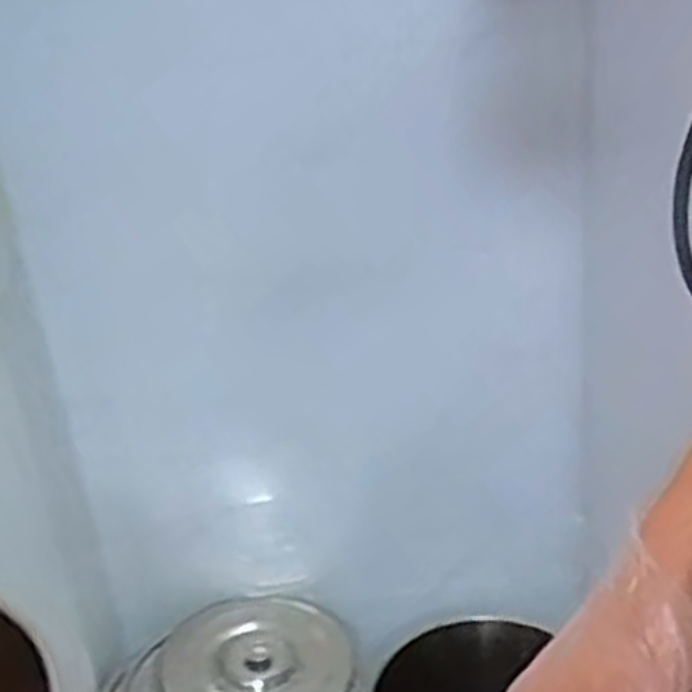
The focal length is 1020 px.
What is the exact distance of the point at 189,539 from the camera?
5.658 ft

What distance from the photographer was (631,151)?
1288 mm

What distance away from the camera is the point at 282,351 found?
161.9 cm

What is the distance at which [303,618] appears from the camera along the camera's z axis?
157.6 centimetres

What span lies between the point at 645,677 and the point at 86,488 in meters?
1.29

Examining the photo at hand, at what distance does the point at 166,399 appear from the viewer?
1630mm

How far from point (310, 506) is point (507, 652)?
0.37 m

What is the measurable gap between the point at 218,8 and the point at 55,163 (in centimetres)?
28.5

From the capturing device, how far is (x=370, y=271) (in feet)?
5.16

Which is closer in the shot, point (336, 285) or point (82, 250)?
point (82, 250)

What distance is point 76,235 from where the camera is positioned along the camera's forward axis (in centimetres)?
139.4

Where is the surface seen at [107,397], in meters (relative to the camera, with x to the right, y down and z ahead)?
(-0.368, 0.078, 1.572)

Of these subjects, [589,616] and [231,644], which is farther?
[231,644]

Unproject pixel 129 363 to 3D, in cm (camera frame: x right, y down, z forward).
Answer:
(-33.4, 2.7, 157.3)

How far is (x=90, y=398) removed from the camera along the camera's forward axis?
1556mm

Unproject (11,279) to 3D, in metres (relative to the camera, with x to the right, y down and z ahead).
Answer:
(-0.435, -0.087, 1.322)

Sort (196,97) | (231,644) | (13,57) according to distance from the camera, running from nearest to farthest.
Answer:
(13,57)
(196,97)
(231,644)

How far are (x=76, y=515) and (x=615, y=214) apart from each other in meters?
0.94

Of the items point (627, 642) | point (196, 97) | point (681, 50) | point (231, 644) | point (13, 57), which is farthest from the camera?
point (231, 644)

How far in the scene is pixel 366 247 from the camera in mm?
1551

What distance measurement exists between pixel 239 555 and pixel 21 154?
32.26 inches

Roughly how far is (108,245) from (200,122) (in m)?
0.22
